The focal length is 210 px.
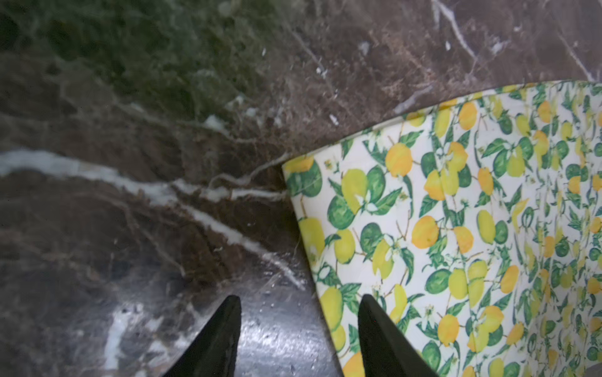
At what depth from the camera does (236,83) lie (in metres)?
0.109

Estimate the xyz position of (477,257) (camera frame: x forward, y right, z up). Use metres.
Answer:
(0.167, 0.142, -0.051)

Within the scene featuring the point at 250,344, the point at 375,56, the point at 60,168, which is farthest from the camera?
the point at 375,56

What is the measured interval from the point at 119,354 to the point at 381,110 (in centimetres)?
18.9

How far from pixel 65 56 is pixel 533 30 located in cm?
36.7

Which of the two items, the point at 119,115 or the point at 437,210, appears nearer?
the point at 119,115

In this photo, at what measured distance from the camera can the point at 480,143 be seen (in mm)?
176

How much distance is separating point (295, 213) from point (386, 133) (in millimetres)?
79

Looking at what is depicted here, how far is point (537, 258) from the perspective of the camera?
0.667 ft

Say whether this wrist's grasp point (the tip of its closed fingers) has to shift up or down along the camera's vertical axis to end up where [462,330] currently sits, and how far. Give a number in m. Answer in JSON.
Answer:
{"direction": "down", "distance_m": 0.055}

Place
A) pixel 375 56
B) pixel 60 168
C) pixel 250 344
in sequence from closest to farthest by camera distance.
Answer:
1. pixel 60 168
2. pixel 250 344
3. pixel 375 56

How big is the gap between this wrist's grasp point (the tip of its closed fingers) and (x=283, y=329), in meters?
0.041

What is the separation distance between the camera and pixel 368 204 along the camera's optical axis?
0.134m

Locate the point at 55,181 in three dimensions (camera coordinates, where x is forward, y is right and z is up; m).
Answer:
(0.085, -0.098, 0.003)

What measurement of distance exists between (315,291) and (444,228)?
0.107 metres

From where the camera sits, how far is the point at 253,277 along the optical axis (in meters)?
0.116

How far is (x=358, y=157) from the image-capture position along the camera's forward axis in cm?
13.3

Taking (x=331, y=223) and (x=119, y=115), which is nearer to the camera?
(x=119, y=115)

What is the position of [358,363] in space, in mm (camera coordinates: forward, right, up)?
(135, 38, -105)

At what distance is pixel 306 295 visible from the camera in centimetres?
12.9

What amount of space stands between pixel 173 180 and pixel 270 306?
8.2cm

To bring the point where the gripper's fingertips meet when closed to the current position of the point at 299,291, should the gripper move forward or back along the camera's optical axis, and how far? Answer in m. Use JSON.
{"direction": "forward", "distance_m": 0.033}

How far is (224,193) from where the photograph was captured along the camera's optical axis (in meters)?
0.109

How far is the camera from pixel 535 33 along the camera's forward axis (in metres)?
0.214

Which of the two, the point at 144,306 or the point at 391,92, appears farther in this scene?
the point at 391,92

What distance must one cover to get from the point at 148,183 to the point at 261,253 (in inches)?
2.49

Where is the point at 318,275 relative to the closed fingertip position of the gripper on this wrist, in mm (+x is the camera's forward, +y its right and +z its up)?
(27, 12, 4)
